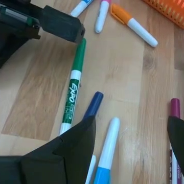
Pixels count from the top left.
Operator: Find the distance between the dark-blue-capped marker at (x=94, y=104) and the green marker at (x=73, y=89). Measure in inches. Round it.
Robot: I get 1 in.
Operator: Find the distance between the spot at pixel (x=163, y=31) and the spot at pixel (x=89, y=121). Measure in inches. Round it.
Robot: I get 8 in.
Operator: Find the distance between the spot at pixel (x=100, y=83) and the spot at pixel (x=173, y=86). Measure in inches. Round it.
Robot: I get 4 in.
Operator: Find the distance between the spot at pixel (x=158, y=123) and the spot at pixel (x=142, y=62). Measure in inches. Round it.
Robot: I get 3 in.
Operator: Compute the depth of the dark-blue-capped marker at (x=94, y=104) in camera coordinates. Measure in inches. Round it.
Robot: 7 in or so.
